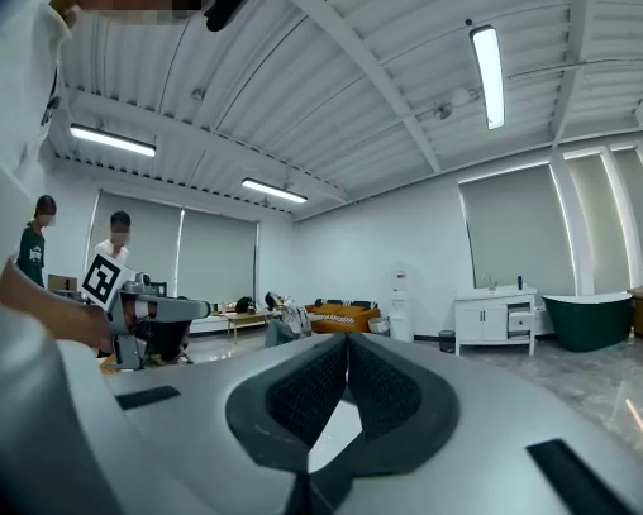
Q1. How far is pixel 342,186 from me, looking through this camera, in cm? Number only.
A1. 359.7

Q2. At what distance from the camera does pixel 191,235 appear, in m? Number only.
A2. 3.761

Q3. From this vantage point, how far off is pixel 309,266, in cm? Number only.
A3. 479.7

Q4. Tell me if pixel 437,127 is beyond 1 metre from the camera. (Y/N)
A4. Y

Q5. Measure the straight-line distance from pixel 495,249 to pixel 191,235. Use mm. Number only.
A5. 5602

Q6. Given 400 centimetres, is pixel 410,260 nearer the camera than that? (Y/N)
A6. Y

